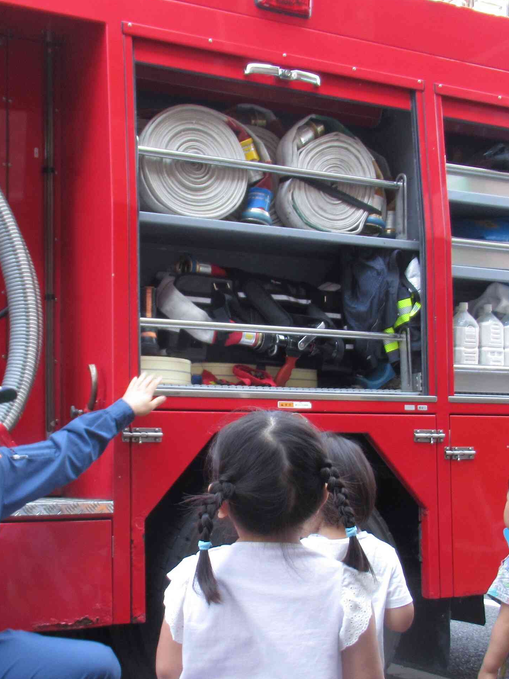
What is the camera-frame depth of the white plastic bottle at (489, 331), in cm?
400.8
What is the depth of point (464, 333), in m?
3.961
